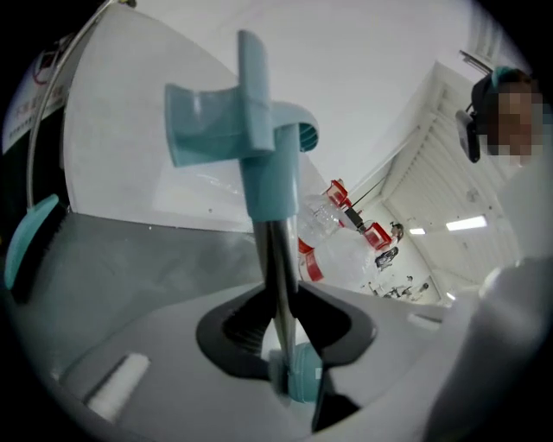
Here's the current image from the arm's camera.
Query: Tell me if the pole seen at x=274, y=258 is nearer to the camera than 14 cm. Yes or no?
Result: yes
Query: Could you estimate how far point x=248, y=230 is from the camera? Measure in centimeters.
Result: Maybe 73.6 cm.
